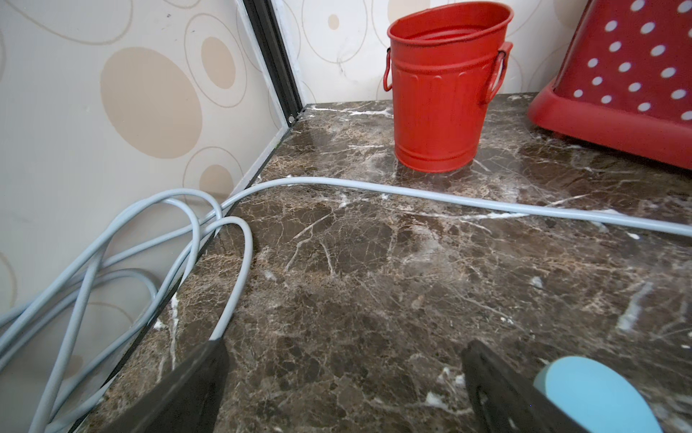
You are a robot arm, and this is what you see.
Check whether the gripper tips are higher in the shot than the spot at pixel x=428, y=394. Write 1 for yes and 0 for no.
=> 1
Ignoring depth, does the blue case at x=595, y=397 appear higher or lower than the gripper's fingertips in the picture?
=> lower
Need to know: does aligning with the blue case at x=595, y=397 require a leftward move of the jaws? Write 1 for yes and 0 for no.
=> 0
